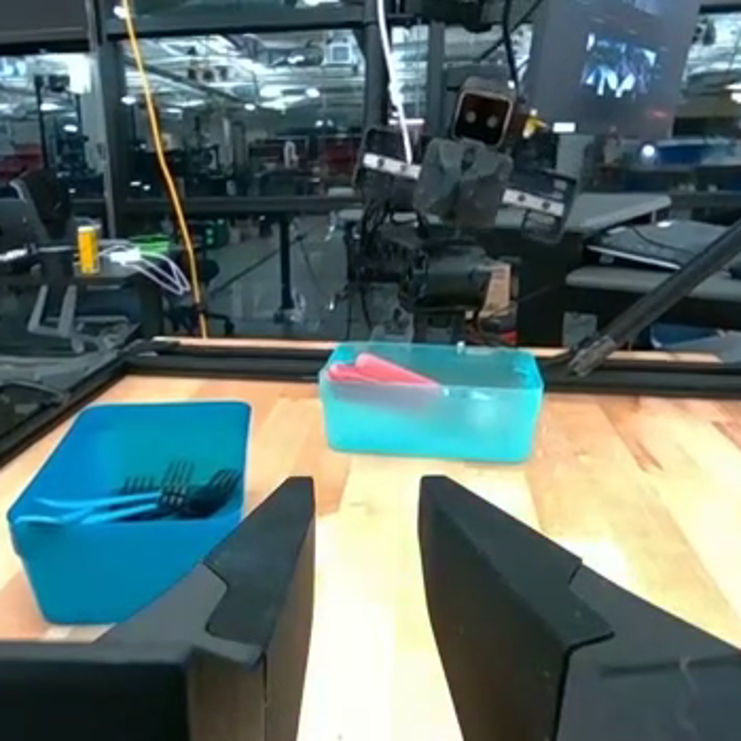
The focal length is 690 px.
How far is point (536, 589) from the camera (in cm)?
6.8
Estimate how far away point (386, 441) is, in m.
0.59
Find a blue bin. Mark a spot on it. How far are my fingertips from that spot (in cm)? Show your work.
Where the fingertips would meet: pixel (364, 503), depth ~ 11.0 cm
Blue bin: pixel (466, 420), depth ~ 56.3 cm
Ahead = object depth - fingertip depth = 56.3 - 11.0 = 45.3 cm
Right of the fingertips ~ 12.6 cm
Down from the fingertips ~ 1.1 cm
Straight-line distance = sqrt(ahead**2 + right**2 + down**2) = sqrt(45.3**2 + 12.6**2 + 1.1**2) = 47.0 cm
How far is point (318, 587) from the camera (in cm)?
41.1
